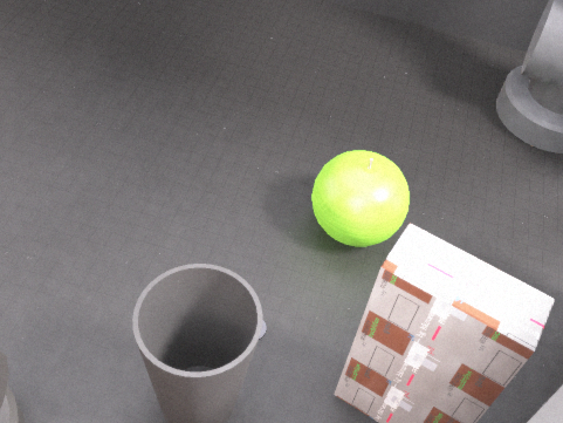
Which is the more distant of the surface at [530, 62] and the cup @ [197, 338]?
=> the surface at [530, 62]
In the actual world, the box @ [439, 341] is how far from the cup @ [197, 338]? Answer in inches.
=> 6.7 in
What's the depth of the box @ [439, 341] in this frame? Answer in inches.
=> 14.5 in
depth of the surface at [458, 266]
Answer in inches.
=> 14.1 in
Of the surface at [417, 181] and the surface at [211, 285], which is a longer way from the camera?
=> the surface at [417, 181]
